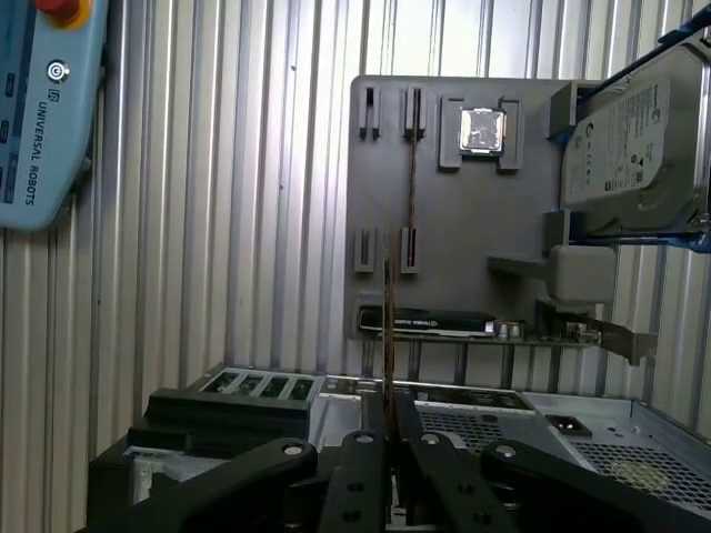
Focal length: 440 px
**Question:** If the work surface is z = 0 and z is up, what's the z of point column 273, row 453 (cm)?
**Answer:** 26.3

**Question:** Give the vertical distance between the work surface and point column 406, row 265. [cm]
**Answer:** 2.2

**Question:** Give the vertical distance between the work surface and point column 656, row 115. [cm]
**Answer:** 11.6

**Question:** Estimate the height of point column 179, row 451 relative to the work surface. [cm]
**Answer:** 15.3

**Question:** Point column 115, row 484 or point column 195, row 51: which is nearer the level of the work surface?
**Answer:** point column 195, row 51

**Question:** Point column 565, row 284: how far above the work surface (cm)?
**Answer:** 14.0

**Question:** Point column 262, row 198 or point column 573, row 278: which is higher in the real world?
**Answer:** point column 573, row 278

